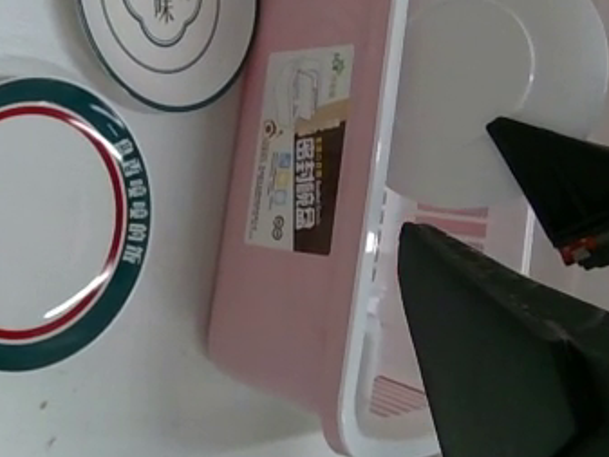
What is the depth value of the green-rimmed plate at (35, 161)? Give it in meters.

0.433 m

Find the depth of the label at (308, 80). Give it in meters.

0.519 m

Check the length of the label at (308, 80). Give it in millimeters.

146 mm

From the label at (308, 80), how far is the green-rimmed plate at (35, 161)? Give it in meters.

0.207 m

